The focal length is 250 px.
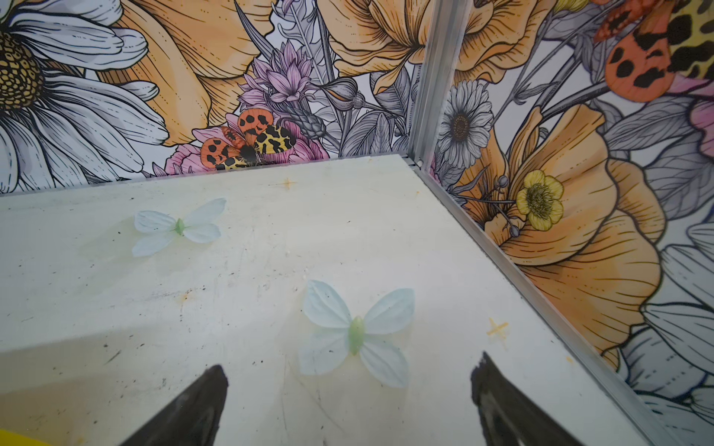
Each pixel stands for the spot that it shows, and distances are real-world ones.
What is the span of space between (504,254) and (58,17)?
0.59m

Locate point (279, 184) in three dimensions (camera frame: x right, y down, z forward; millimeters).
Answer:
(-104, -66, 362)

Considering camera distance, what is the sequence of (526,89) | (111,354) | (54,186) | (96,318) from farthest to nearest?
(54,186)
(526,89)
(96,318)
(111,354)

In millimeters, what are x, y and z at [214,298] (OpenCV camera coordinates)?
(-126, 56, 230)

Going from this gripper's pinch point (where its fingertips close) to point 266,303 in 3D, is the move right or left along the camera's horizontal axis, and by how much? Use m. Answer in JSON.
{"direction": "left", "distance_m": 0.076}

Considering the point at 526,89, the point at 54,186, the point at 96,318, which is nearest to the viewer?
the point at 96,318

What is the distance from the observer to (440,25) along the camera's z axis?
1.190 ft

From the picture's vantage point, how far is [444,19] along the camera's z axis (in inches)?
14.06

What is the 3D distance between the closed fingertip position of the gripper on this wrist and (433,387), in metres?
0.12

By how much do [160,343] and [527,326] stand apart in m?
0.31

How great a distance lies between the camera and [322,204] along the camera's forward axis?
1.089 feet

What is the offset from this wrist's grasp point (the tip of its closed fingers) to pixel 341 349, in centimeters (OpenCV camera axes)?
(-0.6, 3.7, 10.6)

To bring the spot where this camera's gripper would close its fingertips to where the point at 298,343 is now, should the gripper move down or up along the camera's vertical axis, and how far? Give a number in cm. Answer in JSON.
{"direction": "down", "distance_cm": 3.3}

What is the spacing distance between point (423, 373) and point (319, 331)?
0.285 ft

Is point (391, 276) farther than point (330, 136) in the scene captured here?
No

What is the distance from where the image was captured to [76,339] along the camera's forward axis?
201 millimetres

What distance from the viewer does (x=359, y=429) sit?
6.46 inches

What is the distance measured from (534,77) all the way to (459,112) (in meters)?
0.12

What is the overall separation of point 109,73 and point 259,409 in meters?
0.41

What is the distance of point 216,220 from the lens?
1.003ft

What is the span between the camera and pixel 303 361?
19.3 centimetres

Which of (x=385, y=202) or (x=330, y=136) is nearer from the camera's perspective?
(x=385, y=202)

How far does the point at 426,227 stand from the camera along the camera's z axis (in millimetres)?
307

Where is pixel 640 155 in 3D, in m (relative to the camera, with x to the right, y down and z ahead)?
(0.233, -0.060, 0.201)

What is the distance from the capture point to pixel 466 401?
0.18 m

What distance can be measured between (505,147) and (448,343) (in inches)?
9.82

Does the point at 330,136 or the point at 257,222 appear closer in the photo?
the point at 257,222
